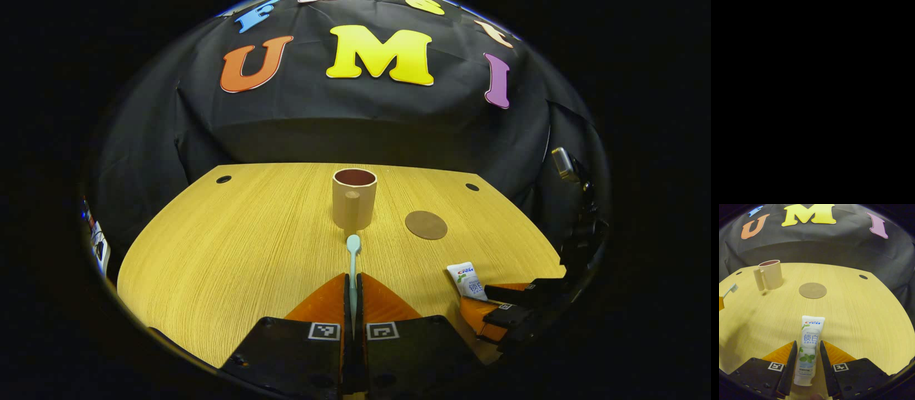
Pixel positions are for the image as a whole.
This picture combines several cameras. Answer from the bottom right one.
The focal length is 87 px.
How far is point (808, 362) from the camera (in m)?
0.11
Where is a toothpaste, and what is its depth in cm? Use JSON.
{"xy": [810, 342], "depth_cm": 13.4}
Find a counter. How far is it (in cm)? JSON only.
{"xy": [867, 318], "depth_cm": 19.9}
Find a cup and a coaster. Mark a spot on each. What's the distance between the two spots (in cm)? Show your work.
Cup: pixel (770, 274), depth ≈ 23.2 cm
Coaster: pixel (812, 290), depth ≈ 27.7 cm
Gap in the image plane ≈ 13.8 cm
Depth gap = 27.7 - 23.2 = 4.5 cm
Distance = √(gap in the image plane² + depth gap²) = √(13.8² + 4.5²) = 14.5 cm
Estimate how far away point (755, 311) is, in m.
0.20
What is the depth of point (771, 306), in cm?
22.1
